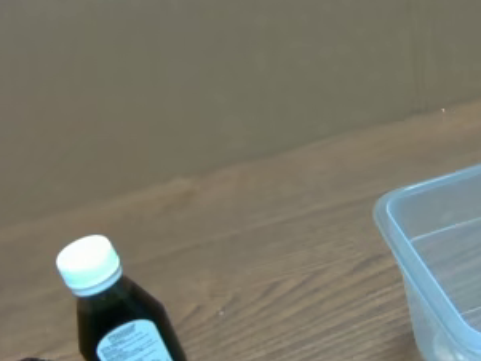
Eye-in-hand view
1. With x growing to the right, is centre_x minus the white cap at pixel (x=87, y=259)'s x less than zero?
No
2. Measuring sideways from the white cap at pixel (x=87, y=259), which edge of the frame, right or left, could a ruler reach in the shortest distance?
Left
